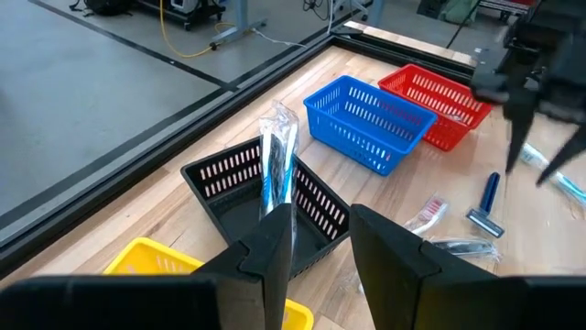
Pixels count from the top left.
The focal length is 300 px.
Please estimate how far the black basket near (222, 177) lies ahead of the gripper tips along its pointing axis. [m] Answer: About 0.210m.
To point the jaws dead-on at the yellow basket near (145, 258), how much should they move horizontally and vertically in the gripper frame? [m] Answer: 0.132m to the left; 0.095m down.
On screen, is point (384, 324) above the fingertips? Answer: No.
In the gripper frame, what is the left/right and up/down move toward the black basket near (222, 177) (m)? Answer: 0.092m to the left; 0.067m down.
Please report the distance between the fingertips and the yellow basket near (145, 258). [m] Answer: About 0.192m.
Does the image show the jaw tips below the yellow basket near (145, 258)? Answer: No.
